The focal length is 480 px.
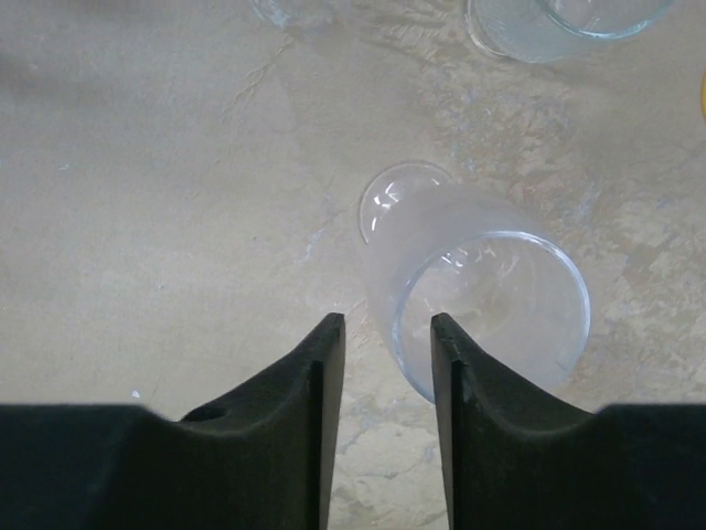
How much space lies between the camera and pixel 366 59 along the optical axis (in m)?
0.28

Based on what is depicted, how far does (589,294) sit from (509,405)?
282 millimetres

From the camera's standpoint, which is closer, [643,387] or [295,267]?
[295,267]

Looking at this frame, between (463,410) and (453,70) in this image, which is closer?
(463,410)

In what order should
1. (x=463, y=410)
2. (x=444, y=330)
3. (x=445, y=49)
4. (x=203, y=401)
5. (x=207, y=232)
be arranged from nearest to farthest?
1. (x=463, y=410)
2. (x=444, y=330)
3. (x=445, y=49)
4. (x=207, y=232)
5. (x=203, y=401)

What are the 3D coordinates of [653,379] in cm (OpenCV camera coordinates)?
(22.6, 8.6, 34.0)

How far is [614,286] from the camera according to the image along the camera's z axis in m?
0.32

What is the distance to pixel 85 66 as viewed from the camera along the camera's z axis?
281 mm

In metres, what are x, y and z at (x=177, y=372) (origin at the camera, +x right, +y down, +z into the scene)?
(-0.118, 0.073, 0.332)

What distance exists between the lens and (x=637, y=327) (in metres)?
0.33

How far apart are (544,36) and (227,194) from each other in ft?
0.64

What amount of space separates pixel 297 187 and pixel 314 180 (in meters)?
0.01

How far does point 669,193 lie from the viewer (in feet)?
0.99

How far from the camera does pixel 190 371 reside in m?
0.33

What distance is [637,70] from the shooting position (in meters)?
0.28

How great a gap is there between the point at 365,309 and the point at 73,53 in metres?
0.22

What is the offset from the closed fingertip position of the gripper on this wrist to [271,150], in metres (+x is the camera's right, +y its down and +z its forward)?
(-0.059, -0.086, 0.144)

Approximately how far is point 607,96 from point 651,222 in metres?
0.09

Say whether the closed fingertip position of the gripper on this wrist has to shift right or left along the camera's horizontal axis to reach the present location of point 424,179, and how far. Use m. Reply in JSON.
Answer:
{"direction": "right", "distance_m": 0.034}

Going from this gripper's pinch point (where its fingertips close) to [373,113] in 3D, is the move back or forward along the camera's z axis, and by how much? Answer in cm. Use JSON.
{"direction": "forward", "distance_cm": 13.9}

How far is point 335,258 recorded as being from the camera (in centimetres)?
31.2

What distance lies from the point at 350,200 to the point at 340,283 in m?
0.06

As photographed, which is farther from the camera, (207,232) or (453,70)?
(207,232)

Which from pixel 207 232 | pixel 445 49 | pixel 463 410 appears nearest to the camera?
pixel 463 410

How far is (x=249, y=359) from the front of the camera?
33.0cm

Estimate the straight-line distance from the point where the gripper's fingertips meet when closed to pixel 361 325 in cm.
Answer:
17.7

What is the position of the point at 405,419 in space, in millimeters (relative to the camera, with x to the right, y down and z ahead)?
(38, 112, 345)
